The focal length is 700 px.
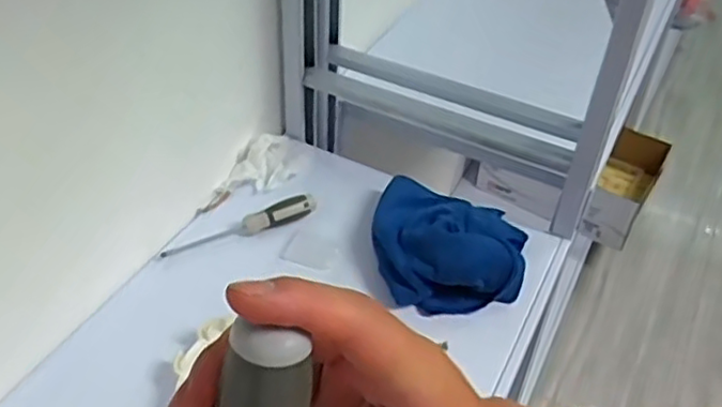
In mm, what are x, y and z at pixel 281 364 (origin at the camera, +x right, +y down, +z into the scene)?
(-25, 50, 223)

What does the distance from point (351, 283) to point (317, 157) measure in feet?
0.693

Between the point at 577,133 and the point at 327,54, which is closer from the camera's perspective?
the point at 577,133

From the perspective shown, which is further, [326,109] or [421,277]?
[326,109]

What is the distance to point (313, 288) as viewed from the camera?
230 mm

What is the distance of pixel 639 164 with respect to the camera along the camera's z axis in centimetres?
217.5

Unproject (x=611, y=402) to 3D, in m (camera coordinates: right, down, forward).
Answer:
(0.743, 0.588, 2.153)

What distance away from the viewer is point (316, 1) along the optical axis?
2.944 feet

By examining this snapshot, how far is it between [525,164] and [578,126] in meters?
0.097

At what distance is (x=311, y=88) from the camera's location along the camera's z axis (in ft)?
3.174

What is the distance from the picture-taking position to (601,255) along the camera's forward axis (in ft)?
7.254

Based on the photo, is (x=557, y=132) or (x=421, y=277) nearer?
(x=421, y=277)

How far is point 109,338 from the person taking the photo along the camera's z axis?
0.728 metres

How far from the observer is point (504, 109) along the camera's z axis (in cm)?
89.6

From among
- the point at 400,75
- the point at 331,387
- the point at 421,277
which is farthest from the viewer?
the point at 400,75

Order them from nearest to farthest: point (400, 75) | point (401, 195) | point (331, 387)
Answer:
point (331, 387) < point (401, 195) < point (400, 75)

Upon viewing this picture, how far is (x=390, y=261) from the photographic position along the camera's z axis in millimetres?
772

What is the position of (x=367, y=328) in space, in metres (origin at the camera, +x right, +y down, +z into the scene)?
(0.002, 0.041, 0.232)

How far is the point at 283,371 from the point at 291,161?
2.363 feet

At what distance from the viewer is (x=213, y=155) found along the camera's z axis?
3.132 ft

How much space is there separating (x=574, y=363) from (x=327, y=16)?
1582 mm

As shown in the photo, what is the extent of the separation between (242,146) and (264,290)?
2.454ft

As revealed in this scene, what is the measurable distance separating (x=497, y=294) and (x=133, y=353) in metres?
0.385
